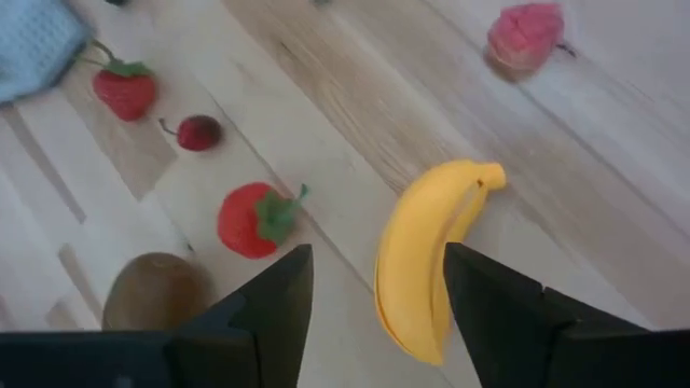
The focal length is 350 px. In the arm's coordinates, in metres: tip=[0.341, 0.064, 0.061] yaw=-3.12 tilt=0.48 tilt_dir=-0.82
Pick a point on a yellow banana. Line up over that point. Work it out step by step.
Yellow banana: at (439, 205)
Going straight down, the gripper lands at: (404, 240)
Offset right in the picture ~ 0.014 m
Offset up in the picture ~ 0.015 m
Picture right, in the arm's axes = (cos(yaw), sin(yaw)) = (cos(-3.12), sin(-3.12)) = (-1.000, -0.022)
Picture up, in the arm's axes = (-sin(yaw), cos(yaw)) = (0.022, -1.000)
Move = offset right * picture right + offset up * picture up = 0.014 * (-1.000, -0.022) + 0.015 * (0.022, -1.000) = (-0.014, -0.015) m
Goal = tip + move = (0.341, 0.064) + (-0.014, -0.015) = (0.327, 0.049) m
Distance to move = sqrt((-0.014)**2 + (-0.015)**2) = 0.021 m
Lined up already (within 0.02 m)? 0.021 >= 0.02, so no
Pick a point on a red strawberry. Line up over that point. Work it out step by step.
Red strawberry: at (257, 213)
Going straight down, the gripper lands at: (404, 240)
Offset right in the picture ~ -0.071 m
Offset up in the picture ~ 0.011 m
Picture right, in the arm's axes = (cos(yaw), sin(yaw)) = (cos(-3.12), sin(-3.12)) = (-1.000, -0.022)
Picture up, in the arm's axes = (-sin(yaw), cos(yaw)) = (0.022, -1.000)
Move = offset right * picture right + offset up * picture up = -0.071 * (-1.000, -0.022) + 0.011 * (0.022, -1.000) = (0.071, -0.009) m
Goal = tip + move = (0.341, 0.064) + (0.071, -0.009) = (0.412, 0.055) m
Distance to move = sqrt(0.071**2 + (-0.009)**2) = 0.072 m
Lined up already (within 0.02 m)? 0.072 >= 0.02, so no
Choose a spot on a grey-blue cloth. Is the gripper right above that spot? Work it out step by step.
Grey-blue cloth: at (44, 32)
Going straight down, the gripper lands at: (404, 240)
Offset right in the picture ~ -0.256 m
Offset up in the picture ~ 0.135 m
Picture right, in the arm's axes = (cos(yaw), sin(yaw)) = (cos(-3.12), sin(-3.12)) = (-1.000, -0.022)
Picture up, in the arm's axes = (-sin(yaw), cos(yaw)) = (0.022, -1.000)
Move = offset right * picture right + offset up * picture up = -0.256 * (-1.000, -0.022) + 0.135 * (0.022, -1.000) = (0.259, -0.129) m
Goal = tip + move = (0.341, 0.064) + (0.259, -0.129) = (0.600, -0.065) m
Distance to move = sqrt(0.259**2 + (-0.129)**2) = 0.289 m
Lined up (within 0.02 m)? 0.289 >= 0.02, so no
